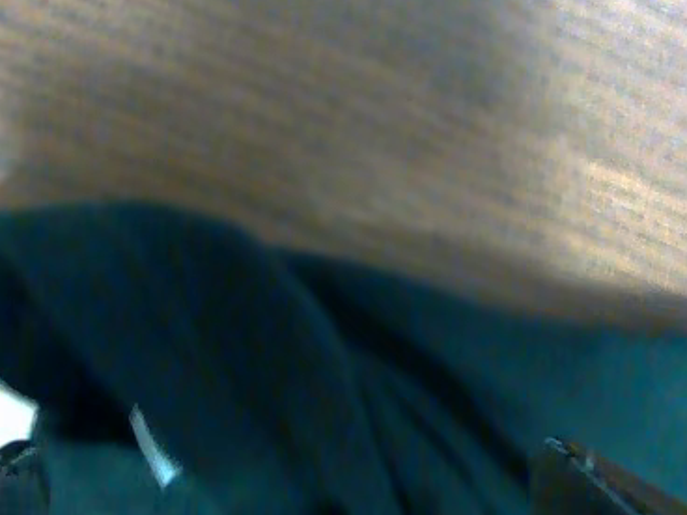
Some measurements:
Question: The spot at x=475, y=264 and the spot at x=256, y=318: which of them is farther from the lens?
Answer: The spot at x=475, y=264

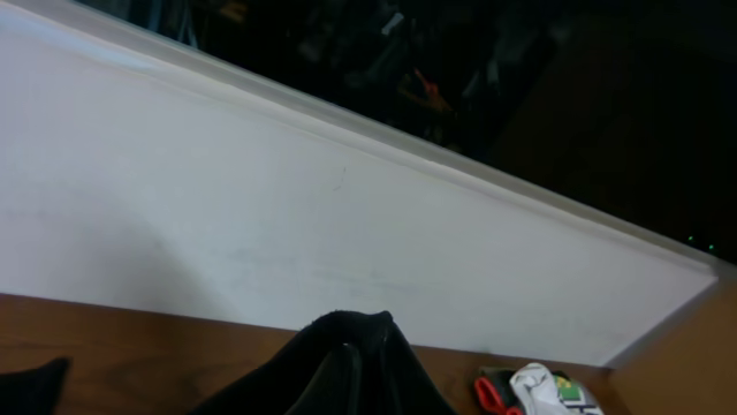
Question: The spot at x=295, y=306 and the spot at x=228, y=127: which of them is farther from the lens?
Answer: The spot at x=295, y=306

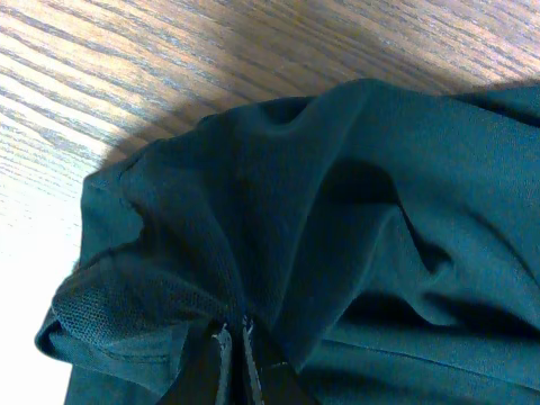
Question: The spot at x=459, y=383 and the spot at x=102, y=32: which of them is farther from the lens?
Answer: The spot at x=459, y=383

